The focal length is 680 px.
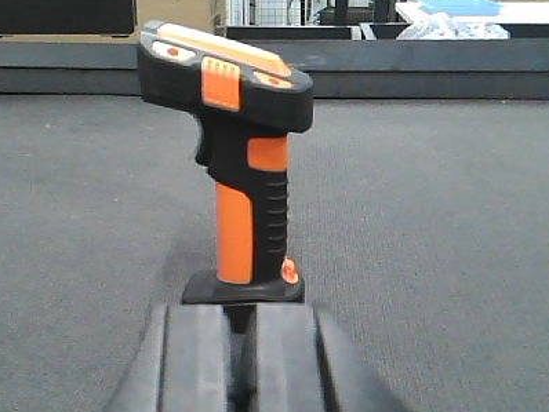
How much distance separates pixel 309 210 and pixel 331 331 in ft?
1.66

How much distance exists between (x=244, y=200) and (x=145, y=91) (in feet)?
0.29

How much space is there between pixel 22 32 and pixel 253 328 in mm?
1024

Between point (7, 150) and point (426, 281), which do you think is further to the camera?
point (7, 150)

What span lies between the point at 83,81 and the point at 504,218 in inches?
26.29

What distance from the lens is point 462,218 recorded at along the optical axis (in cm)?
59.1

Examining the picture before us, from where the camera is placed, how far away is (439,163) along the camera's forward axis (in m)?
0.72

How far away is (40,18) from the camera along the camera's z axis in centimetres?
100.3

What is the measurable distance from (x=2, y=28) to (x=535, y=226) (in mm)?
815

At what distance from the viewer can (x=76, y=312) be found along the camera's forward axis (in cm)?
44.8

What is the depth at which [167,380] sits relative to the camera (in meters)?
0.09

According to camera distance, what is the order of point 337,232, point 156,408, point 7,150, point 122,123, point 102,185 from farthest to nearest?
1. point 122,123
2. point 7,150
3. point 102,185
4. point 337,232
5. point 156,408

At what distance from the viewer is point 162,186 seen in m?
0.66

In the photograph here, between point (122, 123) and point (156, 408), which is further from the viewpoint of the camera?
point (122, 123)

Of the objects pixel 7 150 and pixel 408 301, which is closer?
pixel 408 301

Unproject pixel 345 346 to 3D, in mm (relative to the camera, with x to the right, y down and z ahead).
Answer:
(10, 20, 101)

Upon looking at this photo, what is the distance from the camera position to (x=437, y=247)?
538 millimetres

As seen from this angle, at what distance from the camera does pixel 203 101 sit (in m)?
0.37

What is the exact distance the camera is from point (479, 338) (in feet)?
1.39

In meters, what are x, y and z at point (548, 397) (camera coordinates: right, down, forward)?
(0.142, 0.100, 0.374)

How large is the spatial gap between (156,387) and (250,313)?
1.037ft

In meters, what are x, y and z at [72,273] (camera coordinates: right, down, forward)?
(-0.148, 0.049, 0.495)

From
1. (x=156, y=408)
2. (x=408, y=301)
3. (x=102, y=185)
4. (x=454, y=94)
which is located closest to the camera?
(x=156, y=408)
